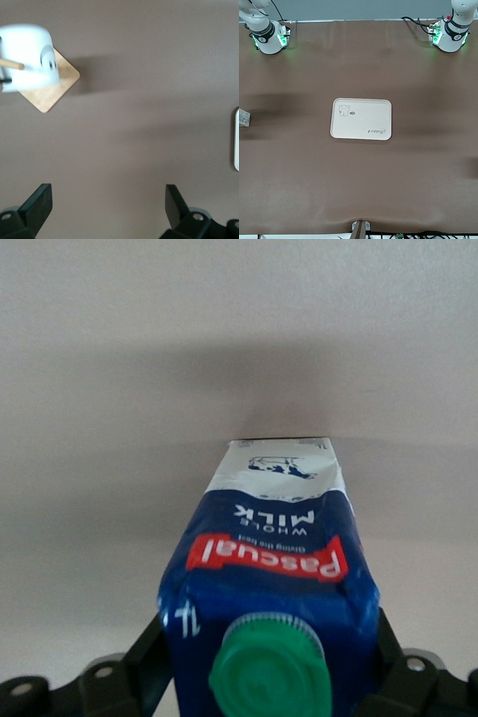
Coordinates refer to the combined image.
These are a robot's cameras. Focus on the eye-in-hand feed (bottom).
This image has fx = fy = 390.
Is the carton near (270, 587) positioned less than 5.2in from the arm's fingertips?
Yes
